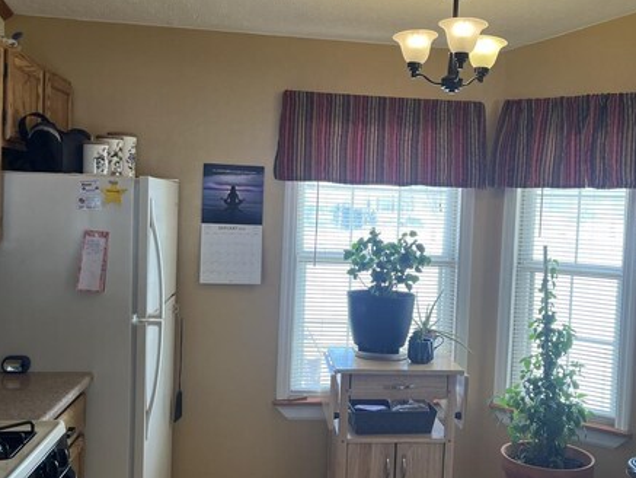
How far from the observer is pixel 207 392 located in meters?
3.65

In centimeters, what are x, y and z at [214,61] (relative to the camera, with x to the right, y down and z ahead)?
(-51, -88, 360)

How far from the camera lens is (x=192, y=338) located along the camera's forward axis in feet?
11.9

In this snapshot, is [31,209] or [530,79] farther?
[530,79]

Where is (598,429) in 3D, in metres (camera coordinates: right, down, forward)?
(1.35, 0.92, 3.32)

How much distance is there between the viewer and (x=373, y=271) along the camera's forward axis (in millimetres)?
3306

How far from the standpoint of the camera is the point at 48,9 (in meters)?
3.42

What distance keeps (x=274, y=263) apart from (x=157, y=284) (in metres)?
0.85

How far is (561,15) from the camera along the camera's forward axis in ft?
10.7

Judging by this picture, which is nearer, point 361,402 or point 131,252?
point 131,252

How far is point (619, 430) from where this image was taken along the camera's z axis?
3.26 meters

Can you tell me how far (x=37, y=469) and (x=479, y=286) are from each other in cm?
244

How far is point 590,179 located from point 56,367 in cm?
246

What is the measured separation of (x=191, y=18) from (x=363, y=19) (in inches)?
32.6

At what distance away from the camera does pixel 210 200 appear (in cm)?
359

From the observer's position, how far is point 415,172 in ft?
11.9

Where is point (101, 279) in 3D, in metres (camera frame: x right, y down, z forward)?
(-0.80, 0.15, 2.69)

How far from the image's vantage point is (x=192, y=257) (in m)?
3.60

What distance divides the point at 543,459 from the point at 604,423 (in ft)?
1.51

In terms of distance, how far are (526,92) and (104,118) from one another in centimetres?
211
